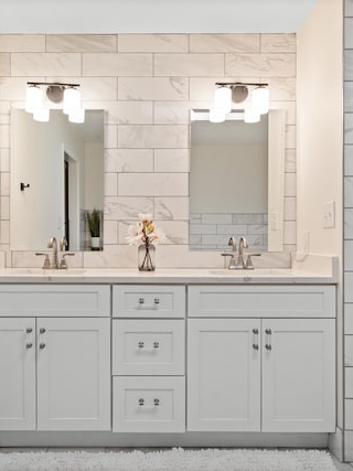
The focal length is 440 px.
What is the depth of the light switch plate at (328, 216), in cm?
229.3
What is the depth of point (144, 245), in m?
2.633
